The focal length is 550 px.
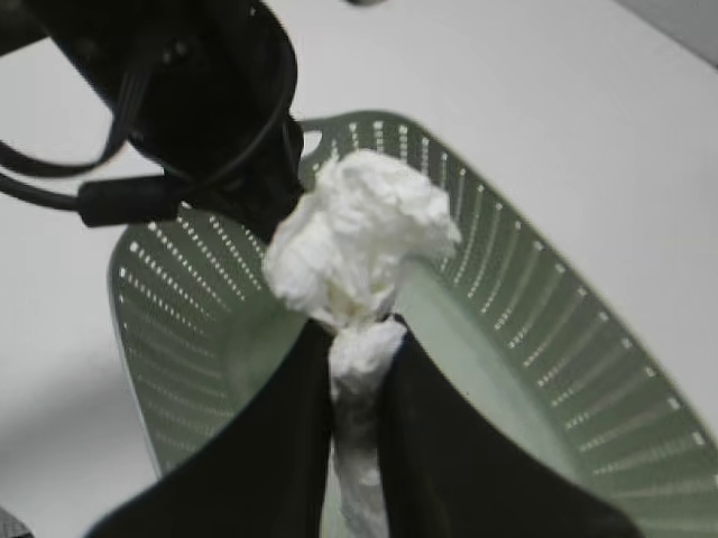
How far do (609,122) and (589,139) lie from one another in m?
0.020

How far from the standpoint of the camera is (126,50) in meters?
0.151

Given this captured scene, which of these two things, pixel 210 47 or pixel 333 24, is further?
pixel 333 24

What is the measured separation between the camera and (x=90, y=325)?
35.6 cm

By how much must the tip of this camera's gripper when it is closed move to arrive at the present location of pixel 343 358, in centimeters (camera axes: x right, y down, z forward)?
(-0.2, -0.5, -2.0)

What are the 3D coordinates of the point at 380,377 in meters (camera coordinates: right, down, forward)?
(0.004, 0.024, 0.101)

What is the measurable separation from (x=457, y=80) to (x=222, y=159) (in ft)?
0.971

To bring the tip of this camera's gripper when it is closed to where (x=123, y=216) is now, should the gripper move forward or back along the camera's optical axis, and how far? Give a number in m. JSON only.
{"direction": "forward", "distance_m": 0.046}

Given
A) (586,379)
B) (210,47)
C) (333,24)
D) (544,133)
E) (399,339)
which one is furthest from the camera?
(333,24)

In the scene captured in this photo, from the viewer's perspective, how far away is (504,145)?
0.389m

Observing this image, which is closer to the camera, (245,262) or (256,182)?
(256,182)

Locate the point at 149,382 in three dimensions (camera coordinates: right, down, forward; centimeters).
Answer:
(-7.9, 5.0, 20.8)

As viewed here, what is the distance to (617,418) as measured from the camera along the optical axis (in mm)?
214

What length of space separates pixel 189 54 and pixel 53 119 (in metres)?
0.380

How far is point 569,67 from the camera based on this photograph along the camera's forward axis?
0.418 metres

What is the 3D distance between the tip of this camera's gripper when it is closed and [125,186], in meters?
0.092

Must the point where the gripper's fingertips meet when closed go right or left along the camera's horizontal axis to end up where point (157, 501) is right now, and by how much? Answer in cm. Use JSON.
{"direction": "left", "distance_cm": 2.1}

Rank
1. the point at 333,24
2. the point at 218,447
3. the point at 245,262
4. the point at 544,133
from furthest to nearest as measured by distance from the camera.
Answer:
the point at 333,24, the point at 544,133, the point at 245,262, the point at 218,447

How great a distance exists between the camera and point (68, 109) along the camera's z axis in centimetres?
47.4

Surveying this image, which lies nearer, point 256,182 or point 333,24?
point 256,182

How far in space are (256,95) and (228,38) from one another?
0.019 m

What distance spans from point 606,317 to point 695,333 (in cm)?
13.7

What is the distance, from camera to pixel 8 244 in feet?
1.326

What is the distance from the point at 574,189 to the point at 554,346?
156mm

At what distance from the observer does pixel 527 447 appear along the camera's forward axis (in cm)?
26.2

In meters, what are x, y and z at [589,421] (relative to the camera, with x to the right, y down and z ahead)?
(0.096, 0.073, 0.234)

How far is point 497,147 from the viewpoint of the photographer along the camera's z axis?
38.9cm
